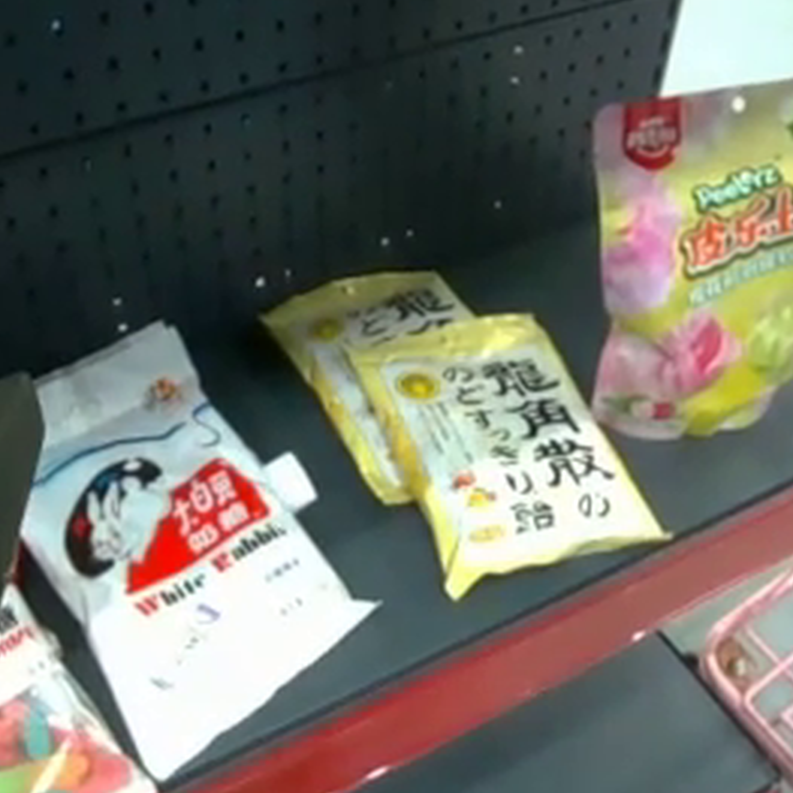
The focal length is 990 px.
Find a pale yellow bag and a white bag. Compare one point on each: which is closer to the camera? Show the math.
Pale yellow bag: at (499, 444), depth ≈ 56.8 cm
White bag: at (185, 565), depth ≈ 49.3 cm
Depths: 49.3 < 56.8
Closer to the camera: white bag
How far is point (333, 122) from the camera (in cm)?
60.8
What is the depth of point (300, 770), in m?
0.48
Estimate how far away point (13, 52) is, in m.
0.49
